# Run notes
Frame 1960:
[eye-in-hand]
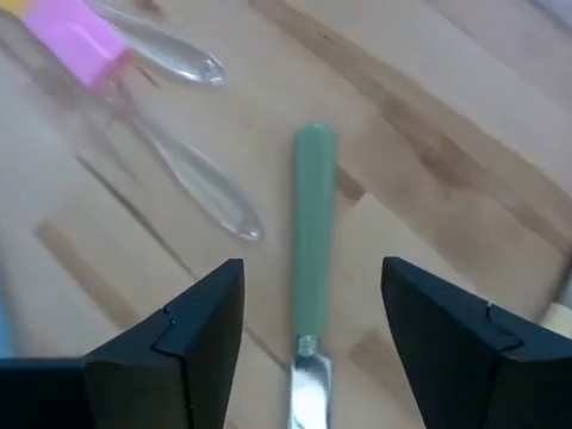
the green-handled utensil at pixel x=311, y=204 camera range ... 18.1 centimeters.
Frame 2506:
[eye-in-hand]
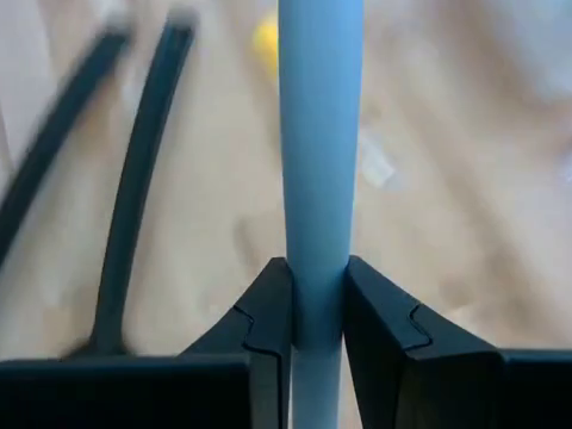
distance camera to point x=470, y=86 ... 31.3 centimeters.
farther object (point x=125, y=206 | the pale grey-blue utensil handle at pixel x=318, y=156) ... Point x=125, y=206.
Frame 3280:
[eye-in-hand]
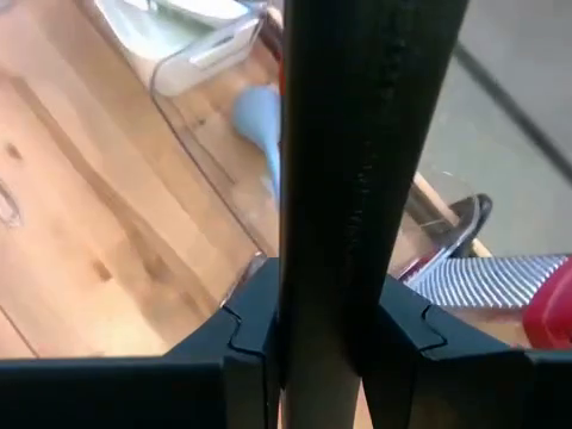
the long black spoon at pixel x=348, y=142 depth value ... 5.2 centimeters.
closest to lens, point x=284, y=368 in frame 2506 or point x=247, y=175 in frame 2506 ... Point x=284, y=368 in frame 2506.
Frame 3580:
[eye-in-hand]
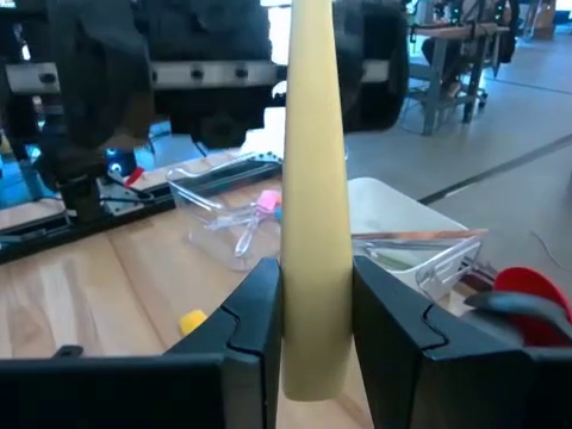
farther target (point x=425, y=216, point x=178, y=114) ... Point x=425, y=216.
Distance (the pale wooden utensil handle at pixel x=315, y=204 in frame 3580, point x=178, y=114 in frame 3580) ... 11.3 centimeters.
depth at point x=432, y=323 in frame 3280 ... 6.9 centimeters.
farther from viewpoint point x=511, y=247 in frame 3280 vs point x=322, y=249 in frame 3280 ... Point x=511, y=247 in frame 3280.
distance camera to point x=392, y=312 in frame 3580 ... 7.4 centimeters.
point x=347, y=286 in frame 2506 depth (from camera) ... 9.1 centimeters.
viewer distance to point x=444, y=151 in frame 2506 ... 29.6 centimeters.
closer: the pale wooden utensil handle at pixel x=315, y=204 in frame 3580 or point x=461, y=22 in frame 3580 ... The pale wooden utensil handle at pixel x=315, y=204 in frame 3580.
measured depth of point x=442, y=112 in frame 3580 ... 384.3 centimeters.
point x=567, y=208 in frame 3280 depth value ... 151.0 centimeters.
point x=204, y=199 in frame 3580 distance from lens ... 70.3 centimeters.
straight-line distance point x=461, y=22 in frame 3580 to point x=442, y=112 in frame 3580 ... 85.0 centimeters.
